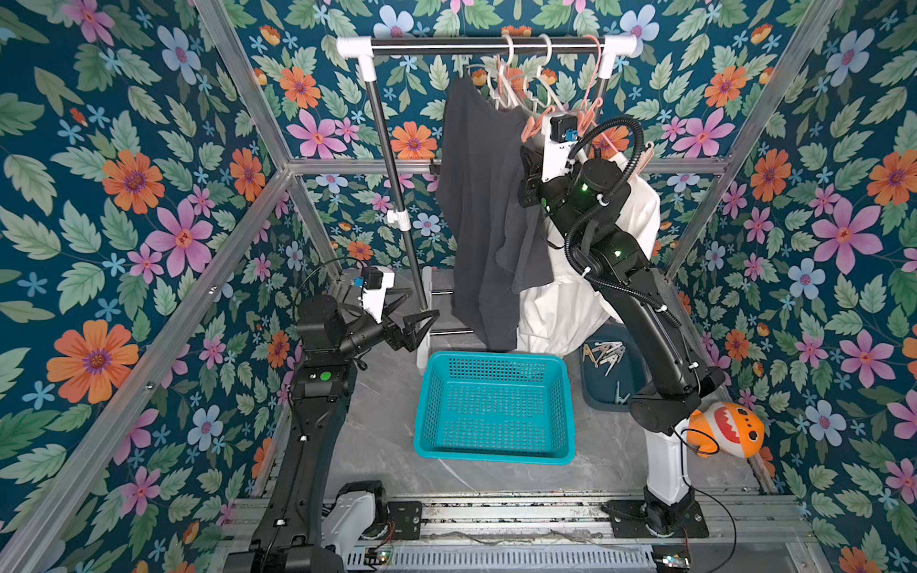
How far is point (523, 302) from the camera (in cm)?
93.4
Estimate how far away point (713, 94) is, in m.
0.83
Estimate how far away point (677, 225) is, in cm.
112.9
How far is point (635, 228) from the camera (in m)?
0.64
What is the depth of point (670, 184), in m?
1.01
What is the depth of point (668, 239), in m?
1.16
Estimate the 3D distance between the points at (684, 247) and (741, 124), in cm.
37.9
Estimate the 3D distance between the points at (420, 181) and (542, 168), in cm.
56.2
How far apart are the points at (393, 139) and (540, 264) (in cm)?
52.9
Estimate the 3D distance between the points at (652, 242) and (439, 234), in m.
0.70
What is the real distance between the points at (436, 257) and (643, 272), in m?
0.83
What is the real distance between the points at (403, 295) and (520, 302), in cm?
35.5
